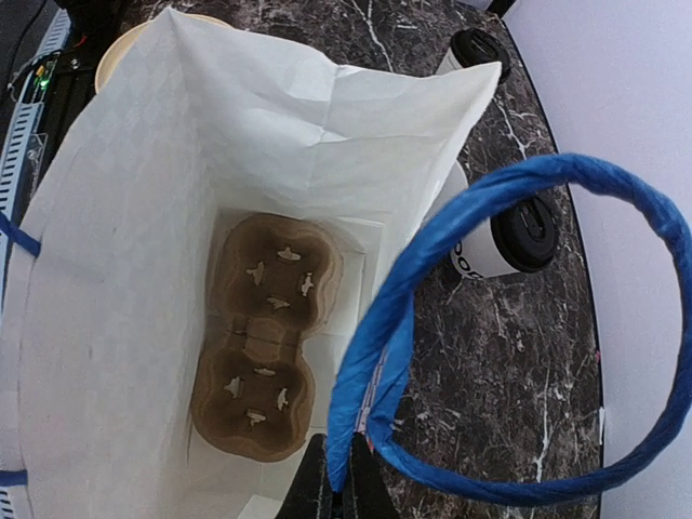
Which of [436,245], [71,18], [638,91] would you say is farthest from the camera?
[638,91]

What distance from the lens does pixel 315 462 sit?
76 millimetres

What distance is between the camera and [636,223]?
1.396 feet

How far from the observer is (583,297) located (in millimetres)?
484

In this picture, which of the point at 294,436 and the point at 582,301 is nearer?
the point at 294,436

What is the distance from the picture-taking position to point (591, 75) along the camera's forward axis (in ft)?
1.533

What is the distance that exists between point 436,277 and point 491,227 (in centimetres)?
10.6

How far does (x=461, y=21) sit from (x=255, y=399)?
2.324ft

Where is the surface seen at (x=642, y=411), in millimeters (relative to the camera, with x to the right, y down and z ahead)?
(464, 229, 394)

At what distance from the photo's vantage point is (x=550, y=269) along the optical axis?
47.7 centimetres

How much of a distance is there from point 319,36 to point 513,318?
1.570ft

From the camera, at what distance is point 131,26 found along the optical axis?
1.338 feet

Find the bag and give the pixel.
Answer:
(130, 216)

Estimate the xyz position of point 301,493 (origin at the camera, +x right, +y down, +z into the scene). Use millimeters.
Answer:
(-7, 47, 64)

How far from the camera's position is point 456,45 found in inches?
15.23

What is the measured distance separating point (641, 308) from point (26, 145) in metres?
0.868

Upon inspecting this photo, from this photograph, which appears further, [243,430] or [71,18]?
[71,18]

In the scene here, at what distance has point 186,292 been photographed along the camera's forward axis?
0.901 ft
